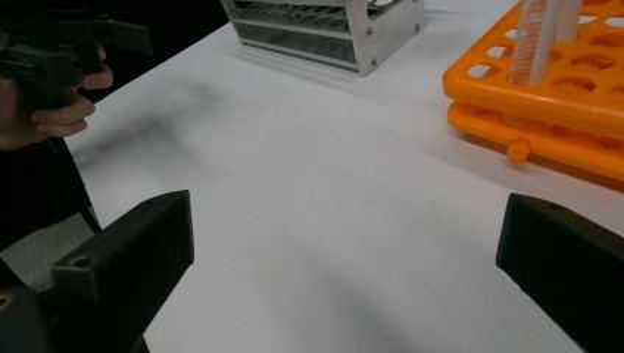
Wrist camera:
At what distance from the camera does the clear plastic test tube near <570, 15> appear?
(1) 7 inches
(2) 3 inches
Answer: 1
